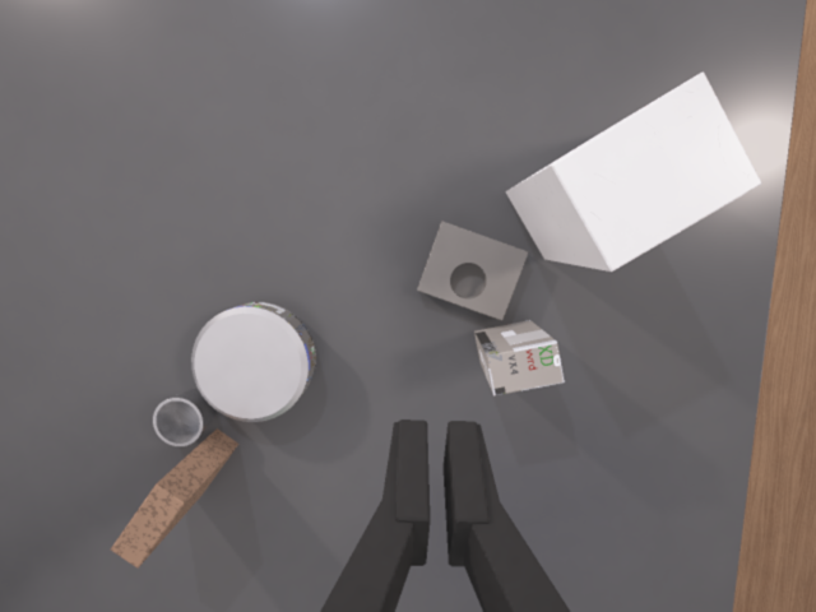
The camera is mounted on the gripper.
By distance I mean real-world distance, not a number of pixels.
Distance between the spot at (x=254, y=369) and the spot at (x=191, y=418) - 86 millimetres
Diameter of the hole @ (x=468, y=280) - 26 millimetres
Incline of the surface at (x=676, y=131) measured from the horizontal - 0°
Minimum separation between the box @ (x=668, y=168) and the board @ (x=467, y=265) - 10 millimetres
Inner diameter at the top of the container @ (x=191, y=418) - 33 millimetres
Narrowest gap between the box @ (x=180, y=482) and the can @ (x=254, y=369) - 29 millimetres
